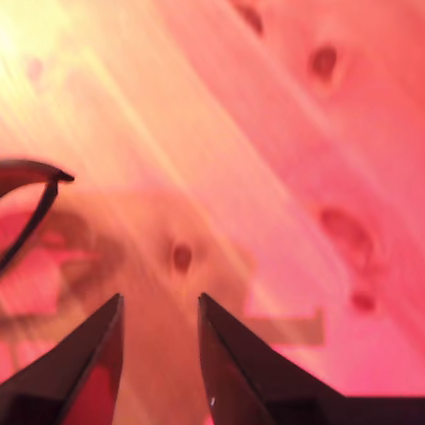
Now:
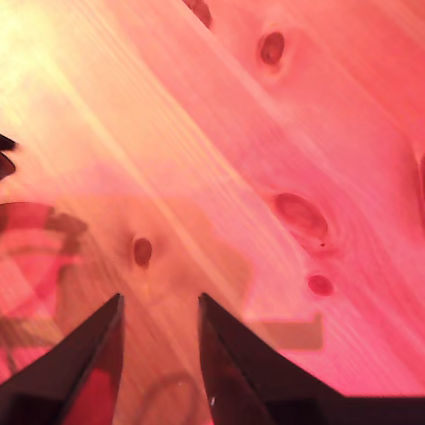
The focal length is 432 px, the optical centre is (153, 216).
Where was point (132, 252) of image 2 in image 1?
[172, 257]
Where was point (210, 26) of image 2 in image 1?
[261, 35]
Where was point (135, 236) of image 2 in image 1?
[175, 241]
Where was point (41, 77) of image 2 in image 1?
[88, 76]
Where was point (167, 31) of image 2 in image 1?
[217, 37]
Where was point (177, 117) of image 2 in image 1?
[223, 124]
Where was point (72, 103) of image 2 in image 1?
[117, 104]
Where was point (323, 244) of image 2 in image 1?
[367, 261]
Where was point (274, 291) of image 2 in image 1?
[315, 306]
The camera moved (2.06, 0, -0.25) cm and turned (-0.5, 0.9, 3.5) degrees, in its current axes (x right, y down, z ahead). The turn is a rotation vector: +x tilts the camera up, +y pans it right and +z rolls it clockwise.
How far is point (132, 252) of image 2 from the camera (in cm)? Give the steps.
In image 1: (172, 257)
Lens distortion: small
Corrected for the turn = (172, 257) rotated by (0.5, -0.9, -3.5) degrees = (168, 252)
Shift in x = 168 - 132 = 36 px
Pixels from centre = 168 - 153 = 15 px
Depth = (focal length × move right - pixels from centre × move ahead) / shift = (432 × 2.06 - 15 × (-0.25)) / 36 = (889.92 - (-3.75)) / 36 = 893.67 / 36 = 24.8 cm
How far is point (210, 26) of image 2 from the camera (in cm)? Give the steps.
In image 1: (261, 35)
Lens distortion: small
Corrected for the turn = (261, 35) rotated by (0.5, -0.9, -3.5) degrees = (243, 25)
Shift in x = 243 - 210 = 33 px
Pixels from centre = 243 - 153 = 90 px
Depth = (focal length × move right - pixels from centre × move ahead) / shift = (432 × 2.06 - 90 × (-0.25)) / 33 = (889.92 - (-22.5)) / 33 = 912.42 / 33 = 27.6 cm
